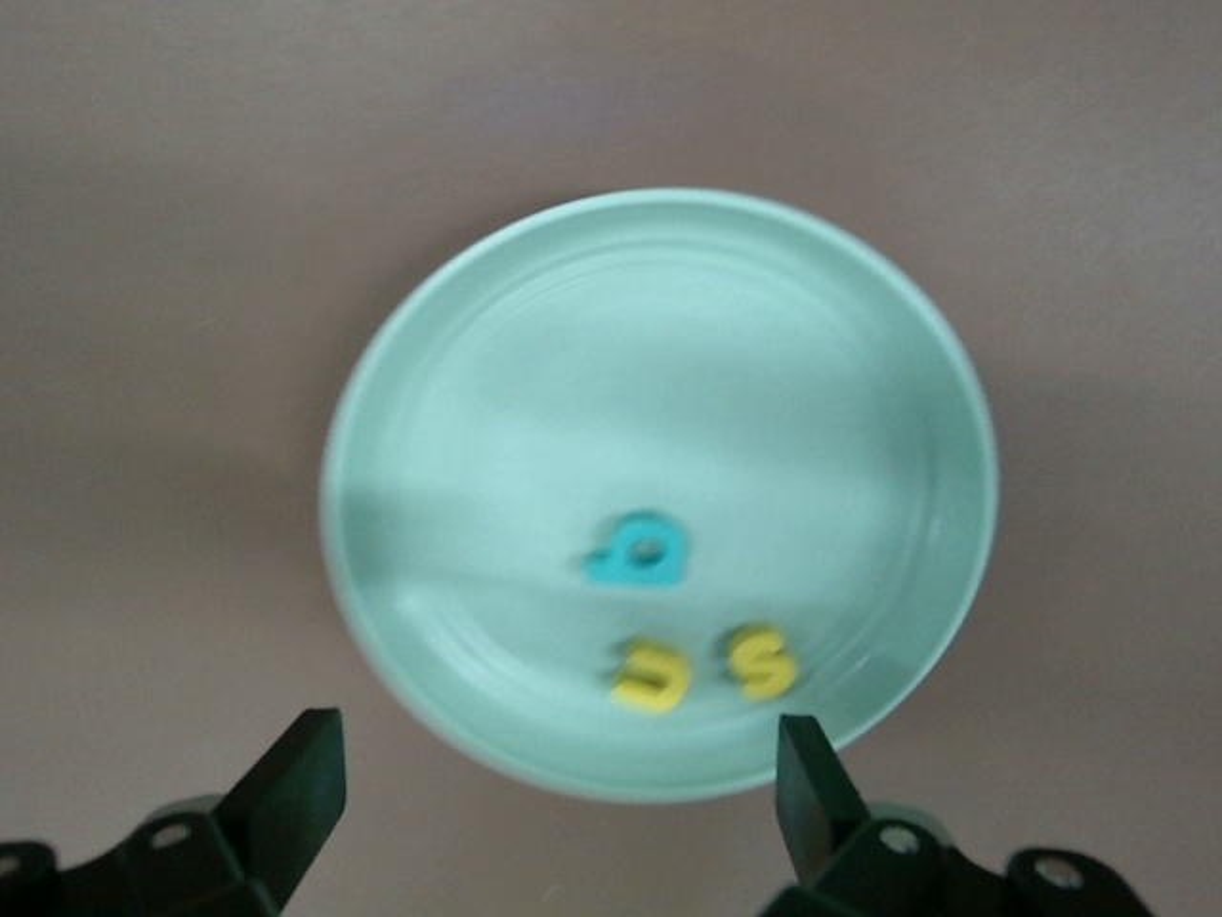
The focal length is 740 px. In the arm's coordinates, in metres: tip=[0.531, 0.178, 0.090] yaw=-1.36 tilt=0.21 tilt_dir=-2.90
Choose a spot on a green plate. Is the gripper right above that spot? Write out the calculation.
Green plate: at (841, 344)
Spot straight below the gripper: (578, 556)
Gap right in the picture: about 0.079 m
Gap up in the picture: about 0.071 m
Picture right, in the arm's axes = (cos(yaw), sin(yaw)) = (cos(-1.36), sin(-1.36)) = (0.209, -0.978)
Picture up, in the arm's axes = (-sin(yaw), cos(yaw)) = (0.978, 0.209)
Move = gap right * picture right + gap up * picture up = 0.079 * (0.209, -0.978) + 0.071 * (0.978, 0.209) = (0.086, -0.062) m
Target = tip + move = (0.531, 0.178) + (0.086, -0.062) = (0.617, 0.116) m
Distance to move = sqrt(0.086^2 + (-0.062)^2) = 0.106 m
Lined up (within 0.02 m)? 0.106 >= 0.02, so no
